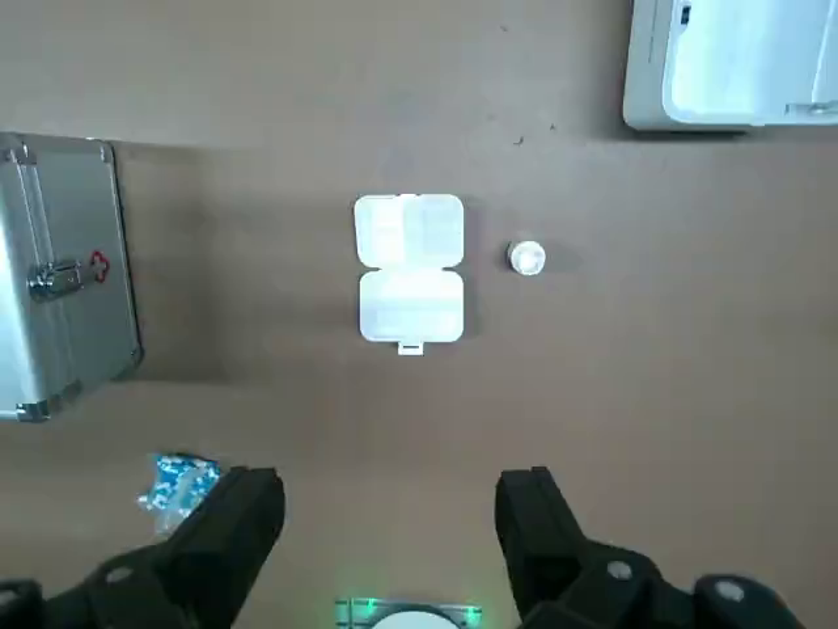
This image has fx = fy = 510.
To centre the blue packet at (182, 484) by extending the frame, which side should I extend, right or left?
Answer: left
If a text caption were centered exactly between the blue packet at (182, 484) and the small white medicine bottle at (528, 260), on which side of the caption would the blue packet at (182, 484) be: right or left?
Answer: left
